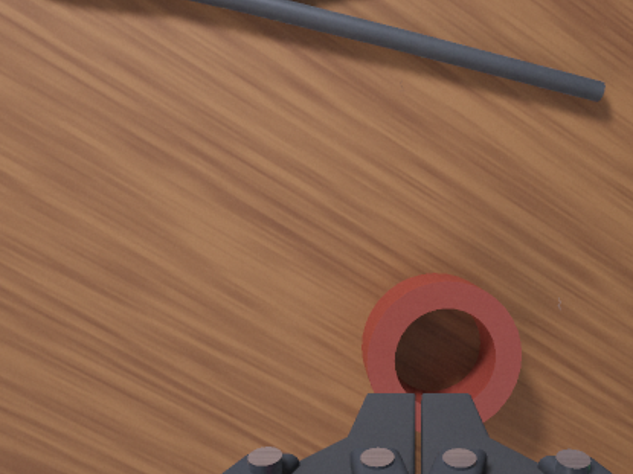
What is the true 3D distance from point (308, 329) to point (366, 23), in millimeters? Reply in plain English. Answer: Estimated: 98 millimeters.
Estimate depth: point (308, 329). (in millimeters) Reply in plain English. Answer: That's 225 millimeters.
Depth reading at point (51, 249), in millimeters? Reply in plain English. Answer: It's roughly 221 millimeters from the lens.
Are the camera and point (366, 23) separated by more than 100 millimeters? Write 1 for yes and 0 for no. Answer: 1
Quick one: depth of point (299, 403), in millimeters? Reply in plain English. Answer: The camera is 227 millimeters from point (299, 403).
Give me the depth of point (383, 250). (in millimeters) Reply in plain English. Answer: That's 223 millimeters.
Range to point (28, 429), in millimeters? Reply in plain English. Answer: Roughly 225 millimeters from the viewpoint.
